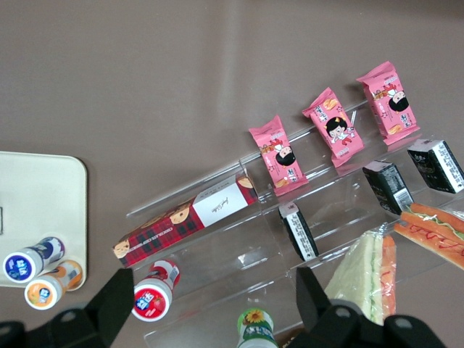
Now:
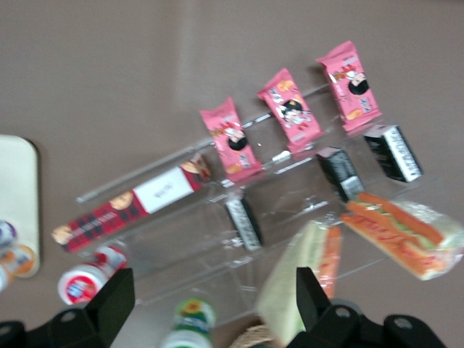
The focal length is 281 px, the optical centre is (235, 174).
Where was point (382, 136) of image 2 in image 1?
[431, 151]
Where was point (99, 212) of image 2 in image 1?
[159, 227]
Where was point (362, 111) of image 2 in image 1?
[403, 126]
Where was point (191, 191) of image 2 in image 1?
[246, 204]
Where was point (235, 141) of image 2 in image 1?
[282, 156]
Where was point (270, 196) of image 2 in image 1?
[310, 207]
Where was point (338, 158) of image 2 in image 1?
[389, 172]
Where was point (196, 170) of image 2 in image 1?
[251, 185]
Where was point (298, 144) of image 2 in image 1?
[342, 158]
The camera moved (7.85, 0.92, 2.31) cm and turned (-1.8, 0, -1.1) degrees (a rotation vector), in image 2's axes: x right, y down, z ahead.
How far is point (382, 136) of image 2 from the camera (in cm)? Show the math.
In image 1: (431, 151)
Lens distortion: small
Corrected for the turn = (431, 151) rotated by (1.8, 0, 1.1) degrees = (432, 146)
Disparity in x = 432 - 382 = 50 px
Pixels from centre = 432 - 235 = 197 px
Depth = (focal length × move right - pixels from centre × move ahead) / disparity = (281 × 7.85 - 197 × 2.31) / 50 = (2205.85 - 455.07) / 50 = 1750.78 / 50 = 35.0 cm
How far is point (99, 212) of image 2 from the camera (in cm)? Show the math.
In image 1: (159, 227)
Lens distortion: small
Corrected for the turn = (159, 227) rotated by (1.8, 0, 1.1) degrees = (158, 216)
Disparity in x = 158 - 99 = 59 px
Pixels from centre = 158 - 235 = -77 px
Depth = (focal length × move right - pixels from centre × move ahead) / disparity = (281 × 7.85 - (-77) × 2.31) / 59 = (2205.85 - (-177.87)) / 59 = 2383.72 / 59 = 40.4 cm
